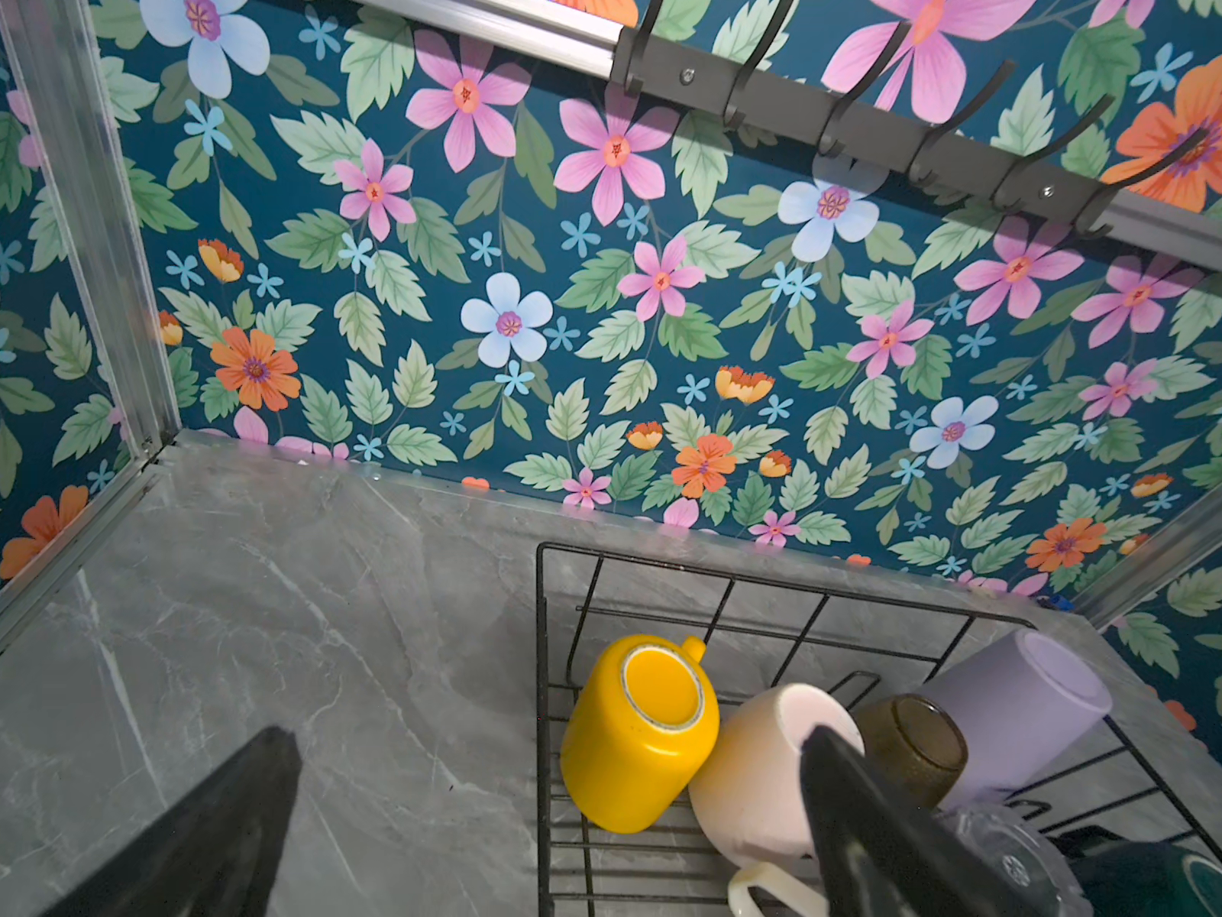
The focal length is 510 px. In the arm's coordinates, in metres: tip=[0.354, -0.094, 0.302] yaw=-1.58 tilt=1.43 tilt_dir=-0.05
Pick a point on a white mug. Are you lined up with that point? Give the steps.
White mug: at (745, 791)
Spot straight below the gripper: below the image
Error right in the image ≈ 0.177 m
Error up in the image ≈ 0.100 m
Image right, in the arm's axes = (cos(yaw), sin(yaw)) = (cos(-1.58), sin(-1.58)) = (-0.009, -1.000)
Image up, in the arm's axes = (-sin(yaw), cos(yaw)) = (1.000, -0.009)
Move = error right × image right + error up × image up = 0.177 × (-0.009, -1.000) + 0.100 × (1.000, -0.009) = (0.098, -0.178) m
New position = tip + move = (0.354, -0.094) + (0.098, -0.178) = (0.452, -0.272) m
Length of the move = √(0.098² + (-0.178)²) = 0.203 m
Lined up (within 0.02 m)? 0.203 ≥ 0.02, so no
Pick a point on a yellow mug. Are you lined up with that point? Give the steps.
Yellow mug: at (643, 724)
Spot straight below the gripper: below the image
Error right in the image ≈ 0.097 m
Error up in the image ≈ 0.108 m
Image right, in the arm's axes = (cos(yaw), sin(yaw)) = (cos(-1.58), sin(-1.58)) = (-0.009, -1.000)
Image up, in the arm's axes = (-sin(yaw), cos(yaw)) = (1.000, -0.009)
Move = error right × image right + error up × image up = 0.097 × (-0.009, -1.000) + 0.108 × (1.000, -0.009) = (0.107, -0.098) m
New position = tip + move = (0.354, -0.094) + (0.107, -0.098) = (0.461, -0.192) m
Length of the move = √(0.107² + (-0.098)²) = 0.145 m
Lined up (within 0.02 m)? 0.145 ≥ 0.02, so no
